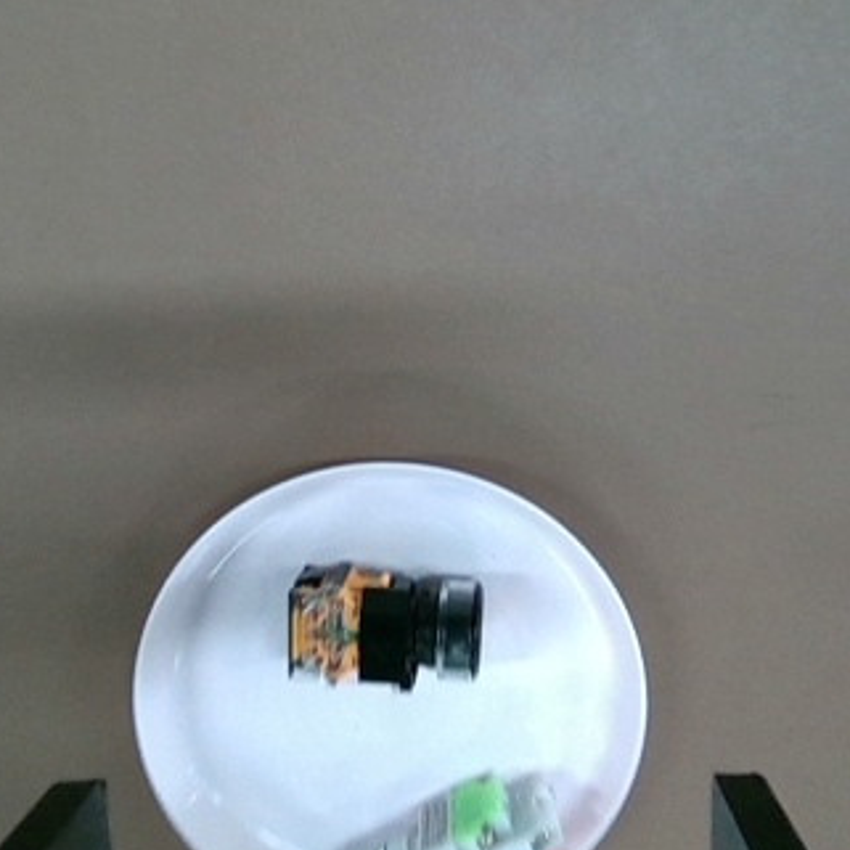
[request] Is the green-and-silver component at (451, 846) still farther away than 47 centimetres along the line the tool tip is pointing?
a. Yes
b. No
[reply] b.
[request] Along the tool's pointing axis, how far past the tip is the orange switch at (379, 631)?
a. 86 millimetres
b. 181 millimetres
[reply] b.
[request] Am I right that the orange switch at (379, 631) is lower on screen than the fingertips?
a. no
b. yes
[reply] a.
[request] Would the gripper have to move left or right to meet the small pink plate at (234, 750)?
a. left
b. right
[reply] a.
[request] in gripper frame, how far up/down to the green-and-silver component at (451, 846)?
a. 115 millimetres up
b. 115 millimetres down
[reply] b.
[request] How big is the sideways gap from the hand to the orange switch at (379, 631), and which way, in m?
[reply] 0.020 metres left
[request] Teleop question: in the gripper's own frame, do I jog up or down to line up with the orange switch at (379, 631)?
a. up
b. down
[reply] b.
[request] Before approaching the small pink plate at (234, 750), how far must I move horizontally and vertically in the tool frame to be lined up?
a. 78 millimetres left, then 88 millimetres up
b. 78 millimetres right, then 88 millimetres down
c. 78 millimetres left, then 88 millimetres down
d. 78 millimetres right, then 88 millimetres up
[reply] c.
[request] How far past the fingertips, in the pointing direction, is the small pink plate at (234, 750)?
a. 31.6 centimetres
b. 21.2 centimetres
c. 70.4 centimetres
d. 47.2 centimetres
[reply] b.
